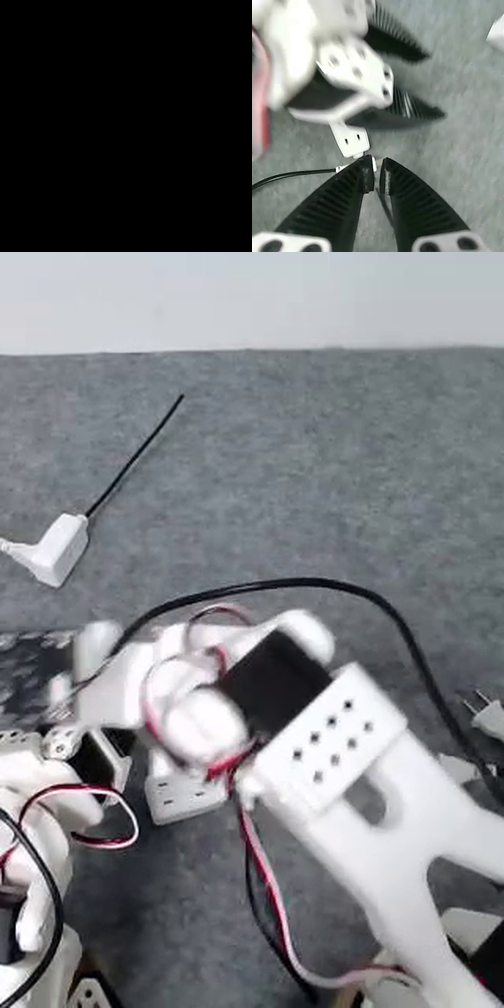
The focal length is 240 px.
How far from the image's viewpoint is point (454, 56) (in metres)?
0.268

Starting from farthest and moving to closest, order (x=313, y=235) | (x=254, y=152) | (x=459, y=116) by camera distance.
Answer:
(x=459, y=116) → (x=254, y=152) → (x=313, y=235)

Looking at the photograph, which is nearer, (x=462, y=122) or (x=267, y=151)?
(x=267, y=151)

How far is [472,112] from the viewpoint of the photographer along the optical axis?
0.934 ft

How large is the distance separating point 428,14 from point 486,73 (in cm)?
9.9

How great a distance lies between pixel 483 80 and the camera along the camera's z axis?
0.282 meters

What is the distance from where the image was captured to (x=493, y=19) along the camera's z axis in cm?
27.1

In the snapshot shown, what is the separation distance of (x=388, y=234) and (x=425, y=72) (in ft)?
0.635

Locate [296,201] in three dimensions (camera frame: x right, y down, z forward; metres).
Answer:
(-0.084, 0.078, 0.252)

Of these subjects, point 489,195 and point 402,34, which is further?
point 489,195

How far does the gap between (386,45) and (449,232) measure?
134mm

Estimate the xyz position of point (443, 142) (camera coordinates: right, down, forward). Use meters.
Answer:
(0.078, 0.020, 0.282)

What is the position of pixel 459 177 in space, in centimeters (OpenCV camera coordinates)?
(10.1, 6.4, 29.4)

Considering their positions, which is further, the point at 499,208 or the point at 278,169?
the point at 499,208

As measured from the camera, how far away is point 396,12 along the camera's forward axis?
0.247m

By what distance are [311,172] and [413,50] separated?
0.159 meters

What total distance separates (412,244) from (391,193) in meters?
0.038

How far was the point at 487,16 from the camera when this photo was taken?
0.269 meters

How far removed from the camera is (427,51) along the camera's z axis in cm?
26.0

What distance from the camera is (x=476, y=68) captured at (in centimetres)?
27.7

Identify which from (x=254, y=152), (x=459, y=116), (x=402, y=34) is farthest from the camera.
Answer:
(x=459, y=116)

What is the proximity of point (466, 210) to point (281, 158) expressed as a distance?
0.231 meters

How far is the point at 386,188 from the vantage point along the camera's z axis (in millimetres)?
121
